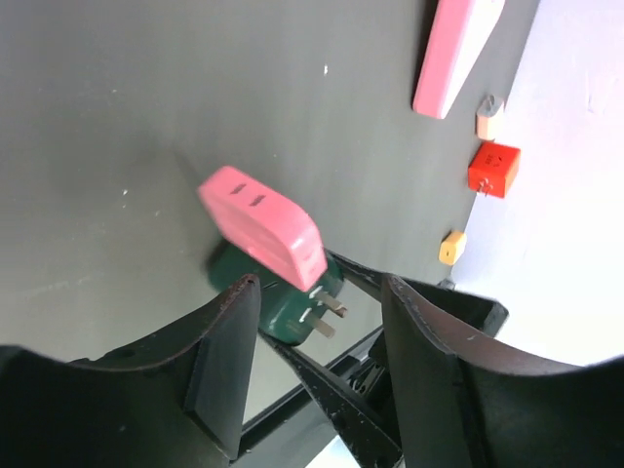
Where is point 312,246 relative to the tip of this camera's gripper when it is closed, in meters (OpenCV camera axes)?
(-0.003, -0.014, 0.024)

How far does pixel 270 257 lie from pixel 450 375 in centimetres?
13.2

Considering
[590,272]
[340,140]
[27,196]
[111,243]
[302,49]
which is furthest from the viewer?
[590,272]

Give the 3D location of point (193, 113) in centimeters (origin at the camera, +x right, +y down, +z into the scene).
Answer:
(-6.3, -6.2, 19.3)

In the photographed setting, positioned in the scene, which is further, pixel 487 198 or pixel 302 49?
pixel 487 198

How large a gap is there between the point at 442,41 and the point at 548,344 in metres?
0.639

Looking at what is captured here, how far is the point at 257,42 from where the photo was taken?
0.682 feet

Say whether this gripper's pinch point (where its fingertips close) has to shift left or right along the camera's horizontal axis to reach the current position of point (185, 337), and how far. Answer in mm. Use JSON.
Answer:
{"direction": "left", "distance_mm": 31}

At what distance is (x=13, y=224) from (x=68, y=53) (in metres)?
0.070

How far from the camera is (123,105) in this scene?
165 millimetres

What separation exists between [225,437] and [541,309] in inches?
30.22

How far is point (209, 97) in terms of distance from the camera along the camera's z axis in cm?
19.7

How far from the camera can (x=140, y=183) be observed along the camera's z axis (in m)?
0.184

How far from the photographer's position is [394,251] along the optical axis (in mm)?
477

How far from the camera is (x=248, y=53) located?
8.11 inches

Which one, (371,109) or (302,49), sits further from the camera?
(371,109)

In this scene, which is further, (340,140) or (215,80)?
(340,140)

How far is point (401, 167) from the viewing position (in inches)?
16.07

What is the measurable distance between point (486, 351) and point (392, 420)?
0.524 feet

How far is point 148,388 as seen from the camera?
5.8cm

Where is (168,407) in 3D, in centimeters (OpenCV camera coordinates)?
(-2.6, 3.0, 6.5)

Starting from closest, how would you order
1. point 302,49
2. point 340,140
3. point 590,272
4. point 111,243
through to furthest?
point 111,243
point 302,49
point 340,140
point 590,272

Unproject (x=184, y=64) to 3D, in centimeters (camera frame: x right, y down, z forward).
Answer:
(-6.3, -8.1, 18.0)

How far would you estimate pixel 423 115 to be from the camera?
407mm

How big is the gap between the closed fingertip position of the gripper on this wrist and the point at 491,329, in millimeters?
100

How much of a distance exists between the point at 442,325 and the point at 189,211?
0.529 ft

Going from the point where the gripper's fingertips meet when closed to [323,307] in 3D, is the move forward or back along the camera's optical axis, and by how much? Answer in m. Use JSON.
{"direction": "forward", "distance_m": 0.090}
